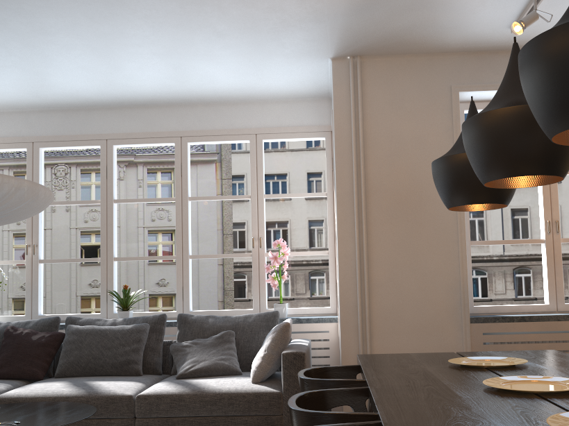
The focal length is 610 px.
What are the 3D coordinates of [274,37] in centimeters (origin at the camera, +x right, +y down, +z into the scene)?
(-6, -121, 431)

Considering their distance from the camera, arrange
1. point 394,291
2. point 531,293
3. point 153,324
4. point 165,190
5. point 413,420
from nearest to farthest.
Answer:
point 413,420
point 394,291
point 153,324
point 531,293
point 165,190

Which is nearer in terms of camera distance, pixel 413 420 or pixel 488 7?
pixel 413 420

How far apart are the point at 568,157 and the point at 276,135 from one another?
12.3 ft

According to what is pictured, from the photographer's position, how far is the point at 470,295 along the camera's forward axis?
4631mm

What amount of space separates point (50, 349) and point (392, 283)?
2657 mm

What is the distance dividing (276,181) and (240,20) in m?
57.2

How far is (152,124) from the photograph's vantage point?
18.8 ft

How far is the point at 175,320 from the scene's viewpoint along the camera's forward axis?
17.4ft

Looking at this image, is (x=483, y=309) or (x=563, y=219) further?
(x=563, y=219)

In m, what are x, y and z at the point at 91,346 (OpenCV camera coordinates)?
(-1.47, 1.02, 4.69)

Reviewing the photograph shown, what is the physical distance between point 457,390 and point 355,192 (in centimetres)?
254

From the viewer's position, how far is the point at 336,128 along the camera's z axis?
4635 millimetres

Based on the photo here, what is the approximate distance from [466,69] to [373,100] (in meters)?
0.74

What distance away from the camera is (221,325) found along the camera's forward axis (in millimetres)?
4821

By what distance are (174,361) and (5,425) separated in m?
1.87

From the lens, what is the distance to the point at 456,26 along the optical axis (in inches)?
164

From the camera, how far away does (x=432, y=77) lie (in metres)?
4.63

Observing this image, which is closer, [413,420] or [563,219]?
[413,420]

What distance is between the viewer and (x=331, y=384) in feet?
8.28

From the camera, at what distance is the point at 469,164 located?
8.92 ft

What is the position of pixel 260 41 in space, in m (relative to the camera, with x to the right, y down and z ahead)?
(-0.16, -1.20, 4.38)

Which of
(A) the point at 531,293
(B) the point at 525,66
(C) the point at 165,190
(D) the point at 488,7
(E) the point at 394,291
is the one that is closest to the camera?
(B) the point at 525,66
